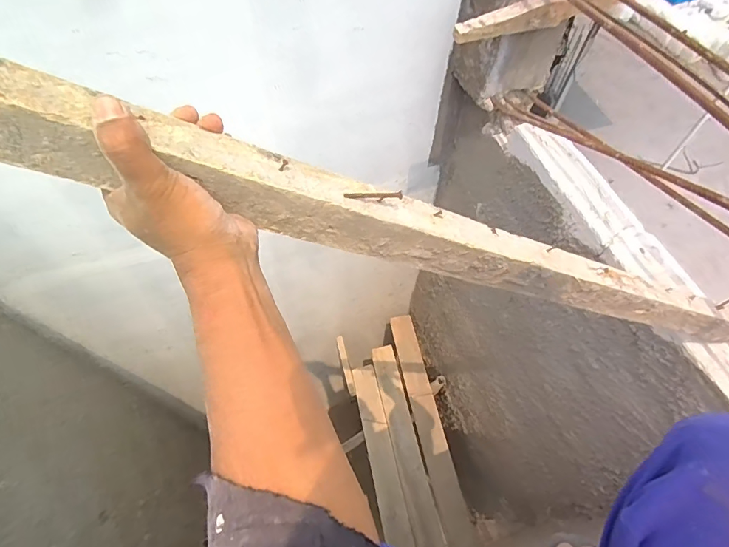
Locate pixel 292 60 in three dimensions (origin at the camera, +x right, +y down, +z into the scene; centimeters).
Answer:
(-15.1, -44.6, 91.4)

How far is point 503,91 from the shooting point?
3.363 feet

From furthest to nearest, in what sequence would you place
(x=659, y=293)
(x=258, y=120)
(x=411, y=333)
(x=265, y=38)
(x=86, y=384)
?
(x=411, y=333)
(x=86, y=384)
(x=258, y=120)
(x=265, y=38)
(x=659, y=293)

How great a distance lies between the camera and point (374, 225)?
35.5cm

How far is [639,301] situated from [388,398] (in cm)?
150.3

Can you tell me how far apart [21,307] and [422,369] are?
4.983 ft

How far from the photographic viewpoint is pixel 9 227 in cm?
100.9

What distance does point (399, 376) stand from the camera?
1.993 m

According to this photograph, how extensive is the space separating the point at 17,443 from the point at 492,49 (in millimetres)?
1469

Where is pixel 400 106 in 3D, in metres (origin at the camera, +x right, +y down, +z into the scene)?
(0.091, -0.427, 1.128)

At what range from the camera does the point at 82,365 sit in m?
1.471

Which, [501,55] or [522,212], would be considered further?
[522,212]

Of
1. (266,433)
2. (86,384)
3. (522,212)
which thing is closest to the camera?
(266,433)

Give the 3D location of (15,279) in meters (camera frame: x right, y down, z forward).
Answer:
(-0.944, 0.015, 1.155)

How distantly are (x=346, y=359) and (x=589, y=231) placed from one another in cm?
135.0

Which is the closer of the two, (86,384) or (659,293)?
(659,293)

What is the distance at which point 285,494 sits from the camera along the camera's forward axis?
0.775 ft

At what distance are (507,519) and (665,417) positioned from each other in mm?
1193

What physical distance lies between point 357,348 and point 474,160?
1.349m

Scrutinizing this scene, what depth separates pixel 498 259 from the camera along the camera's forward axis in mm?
423

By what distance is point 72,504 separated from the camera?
1.198m

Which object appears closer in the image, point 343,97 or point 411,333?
point 343,97

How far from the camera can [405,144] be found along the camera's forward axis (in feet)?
4.082
